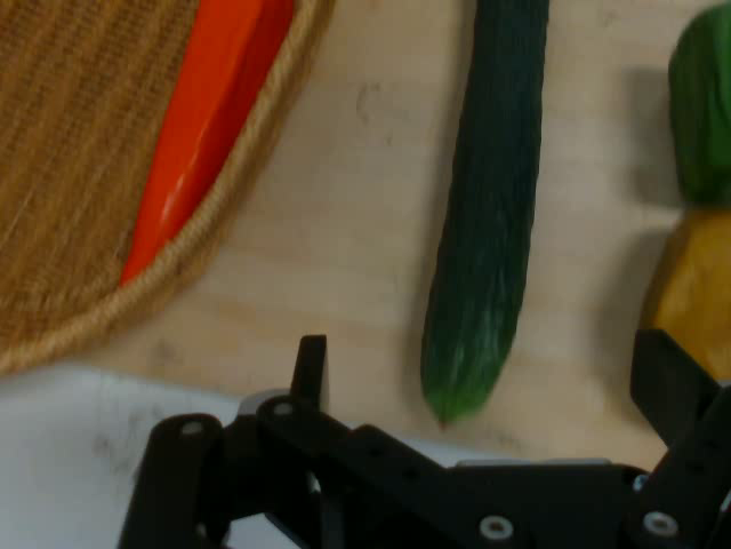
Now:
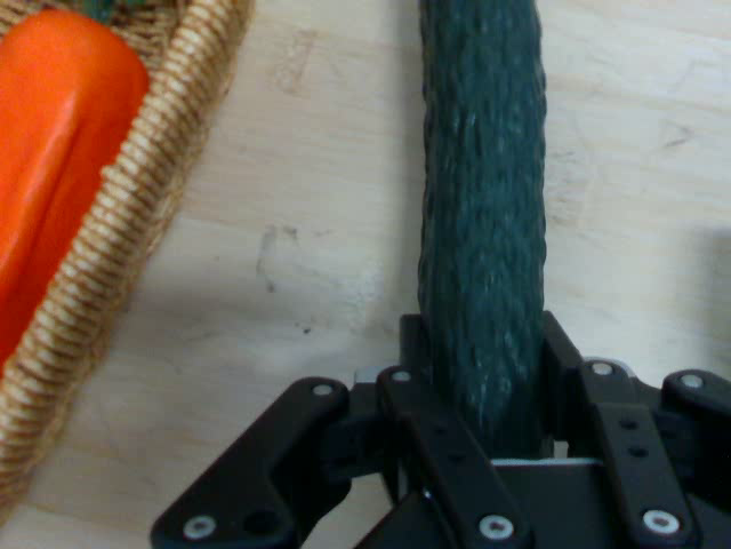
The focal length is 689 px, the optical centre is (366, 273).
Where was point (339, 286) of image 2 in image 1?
[415, 125]
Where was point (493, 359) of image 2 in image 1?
[505, 124]
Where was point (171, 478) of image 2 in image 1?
[325, 232]
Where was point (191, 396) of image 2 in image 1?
[333, 188]
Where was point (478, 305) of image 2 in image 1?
[495, 99]
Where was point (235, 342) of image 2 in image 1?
[356, 158]
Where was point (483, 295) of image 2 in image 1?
[498, 94]
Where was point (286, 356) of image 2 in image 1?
[386, 164]
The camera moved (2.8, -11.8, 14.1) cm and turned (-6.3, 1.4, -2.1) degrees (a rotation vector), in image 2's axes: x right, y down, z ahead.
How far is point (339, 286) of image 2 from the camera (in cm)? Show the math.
Same point in image 1: (415, 125)
Lens distortion: small
With the camera's turn undone = (415, 125) rotated by (6.3, -1.4, 2.1) degrees = (406, 45)
Disparity in y = 45 - 286 = -241 px
Pixels from centre = 45 - 273 = -228 px
Depth = (focal length × move down - pixels from centre × move ahead) / disparity = (689 × (-11.8) - (-228) × 14.1) / (-241) = (-8130.2 - (-3214.8)) / (-241) = -4915.4 / (-241) = 20.4 cm
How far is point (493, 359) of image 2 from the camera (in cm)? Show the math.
Same point in image 1: (505, 124)
Lens distortion: small
With the camera's turn undone = (505, 124) rotated by (6.3, -1.4, 2.1) degrees = (498, 48)
Disparity in y = 48 - 359 = -311 px
Pixels from centre = 48 - 273 = -225 px
Depth = (focal length × move down - pixels from centre × move ahead) / disparity = (689 × (-11.8) - (-225) × 14.1) / (-311) = (-8130.2 - (-3172.5)) / (-311) = -4957.7 / (-311) = 15.9 cm
